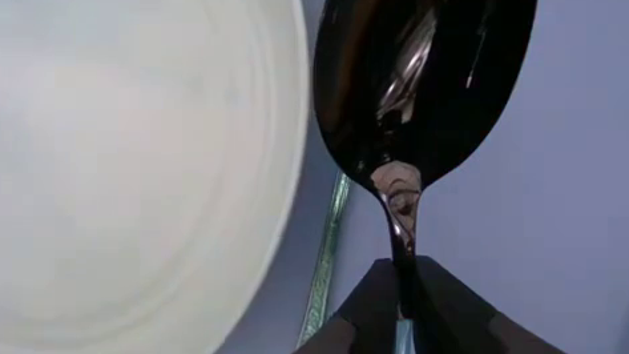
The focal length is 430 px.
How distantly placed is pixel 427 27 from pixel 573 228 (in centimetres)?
9.3

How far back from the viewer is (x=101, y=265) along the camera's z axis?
0.181 metres

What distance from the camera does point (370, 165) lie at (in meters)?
0.101

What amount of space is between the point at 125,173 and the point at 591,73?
17.9 cm

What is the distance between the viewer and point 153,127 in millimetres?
180

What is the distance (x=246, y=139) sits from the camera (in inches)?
6.36

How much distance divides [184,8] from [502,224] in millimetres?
146

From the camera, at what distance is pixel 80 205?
0.613 ft

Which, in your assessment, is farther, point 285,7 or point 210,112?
point 210,112

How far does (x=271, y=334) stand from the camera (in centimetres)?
16.5

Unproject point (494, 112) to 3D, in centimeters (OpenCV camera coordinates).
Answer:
(4.2, -1.5, 9.7)

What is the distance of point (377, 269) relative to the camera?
0.095 meters

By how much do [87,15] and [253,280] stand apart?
5.41 inches

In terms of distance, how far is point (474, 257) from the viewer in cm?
14.7

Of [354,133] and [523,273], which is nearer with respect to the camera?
[354,133]

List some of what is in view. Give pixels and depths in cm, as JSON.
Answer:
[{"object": "spoon", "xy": [427, 52], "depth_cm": 9.4}, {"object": "fork", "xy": [325, 260], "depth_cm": 16.0}, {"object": "tray floor", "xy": [619, 160], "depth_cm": 13.6}]

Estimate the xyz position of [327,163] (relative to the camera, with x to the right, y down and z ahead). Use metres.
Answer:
(0.005, -0.005, 0.162)

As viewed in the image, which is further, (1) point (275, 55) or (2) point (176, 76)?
(2) point (176, 76)
